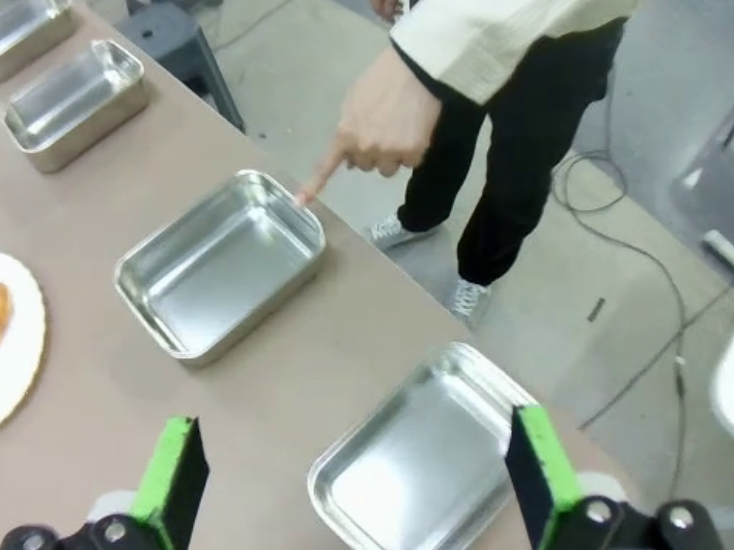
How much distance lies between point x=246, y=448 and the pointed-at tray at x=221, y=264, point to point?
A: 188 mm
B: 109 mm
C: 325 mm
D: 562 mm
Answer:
A: 188 mm
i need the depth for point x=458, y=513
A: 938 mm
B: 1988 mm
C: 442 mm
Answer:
C: 442 mm
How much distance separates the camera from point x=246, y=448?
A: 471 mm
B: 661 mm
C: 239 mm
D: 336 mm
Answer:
A: 471 mm
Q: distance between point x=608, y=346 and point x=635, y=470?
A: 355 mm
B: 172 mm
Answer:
A: 355 mm
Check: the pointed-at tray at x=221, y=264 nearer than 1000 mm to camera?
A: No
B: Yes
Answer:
B: Yes
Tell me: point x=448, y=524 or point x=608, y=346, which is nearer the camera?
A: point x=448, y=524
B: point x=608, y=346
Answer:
A: point x=448, y=524
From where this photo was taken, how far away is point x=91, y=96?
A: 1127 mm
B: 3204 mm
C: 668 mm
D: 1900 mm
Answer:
C: 668 mm
